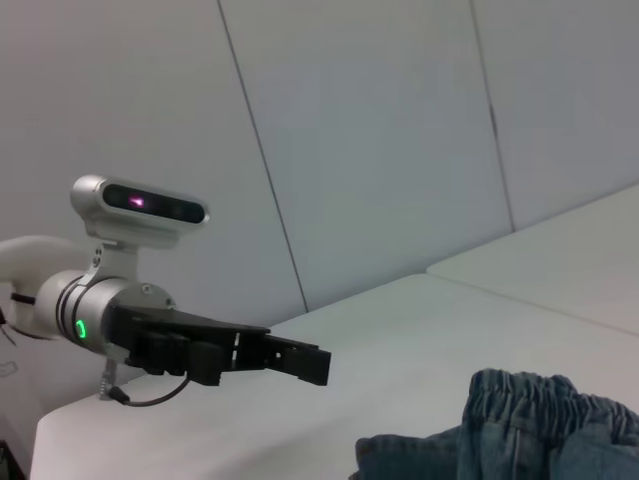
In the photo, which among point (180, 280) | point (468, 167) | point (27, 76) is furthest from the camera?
point (468, 167)

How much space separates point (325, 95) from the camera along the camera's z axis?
0.874 metres

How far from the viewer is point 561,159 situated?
1.027m

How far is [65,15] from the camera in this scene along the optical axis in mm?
747

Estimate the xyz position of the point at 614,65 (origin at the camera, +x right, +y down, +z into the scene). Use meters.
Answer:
(0.486, -0.294, 1.026)

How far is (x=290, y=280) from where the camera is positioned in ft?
2.989

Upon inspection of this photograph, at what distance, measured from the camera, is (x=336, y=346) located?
2.517ft

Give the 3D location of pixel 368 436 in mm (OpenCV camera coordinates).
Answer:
(40, 177, 550)

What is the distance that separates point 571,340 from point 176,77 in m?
0.578

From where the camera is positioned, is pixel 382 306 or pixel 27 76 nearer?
pixel 27 76

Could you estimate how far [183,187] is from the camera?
0.832 m

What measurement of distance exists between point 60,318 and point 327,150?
501 mm

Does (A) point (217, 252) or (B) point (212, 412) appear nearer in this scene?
(B) point (212, 412)

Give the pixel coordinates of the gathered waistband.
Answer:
(545, 401)

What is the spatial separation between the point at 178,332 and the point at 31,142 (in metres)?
0.464

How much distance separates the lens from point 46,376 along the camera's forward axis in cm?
81.5

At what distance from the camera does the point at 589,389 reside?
532 mm

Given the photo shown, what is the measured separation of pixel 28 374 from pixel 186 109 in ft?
1.342
